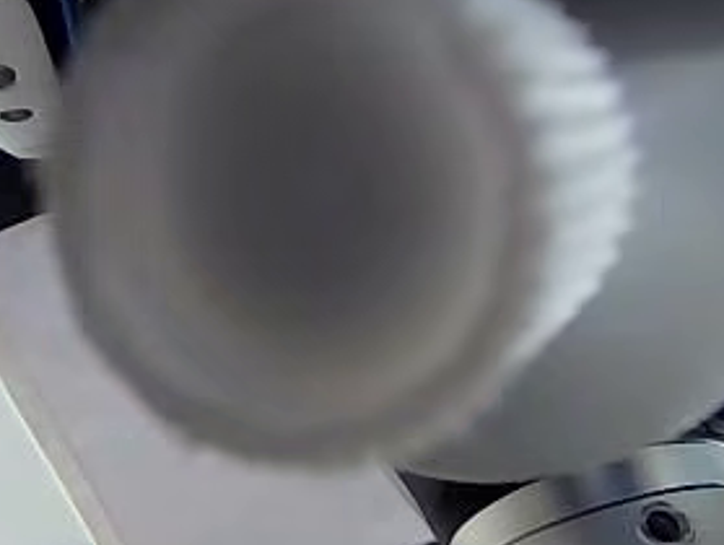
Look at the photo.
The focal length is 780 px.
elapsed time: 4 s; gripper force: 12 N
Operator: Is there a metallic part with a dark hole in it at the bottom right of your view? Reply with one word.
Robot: Yes
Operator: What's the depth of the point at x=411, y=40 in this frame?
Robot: Roughly 60 millimeters.
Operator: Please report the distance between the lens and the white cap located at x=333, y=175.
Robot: 66 millimeters.
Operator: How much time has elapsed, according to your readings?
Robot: The elapsed time is 4 seconds.
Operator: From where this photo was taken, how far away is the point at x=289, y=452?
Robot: Depth: 76 millimeters.
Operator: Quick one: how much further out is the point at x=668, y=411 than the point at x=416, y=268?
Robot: About 20 millimeters further away.
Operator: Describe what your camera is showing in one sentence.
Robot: A blurry, round, whitish cap-like object with ridged sides fills much of the view, with pale surfaces behind it and part of a silvery metal piece at the bottom right.
